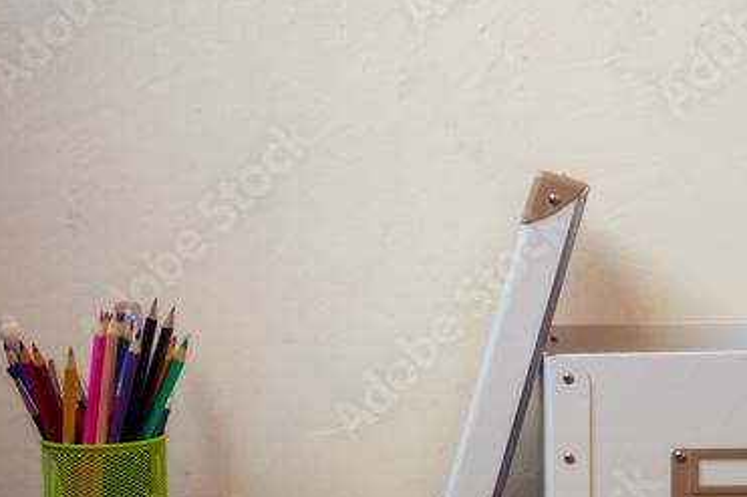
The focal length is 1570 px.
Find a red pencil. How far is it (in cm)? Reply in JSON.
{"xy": [37, 393], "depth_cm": 110.1}
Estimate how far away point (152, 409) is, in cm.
111.7
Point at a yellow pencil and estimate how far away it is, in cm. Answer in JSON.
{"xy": [69, 399], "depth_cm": 109.5}
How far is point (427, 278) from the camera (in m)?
1.219
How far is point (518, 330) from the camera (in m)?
0.998
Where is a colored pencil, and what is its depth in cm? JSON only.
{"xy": [141, 377], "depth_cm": 110.3}
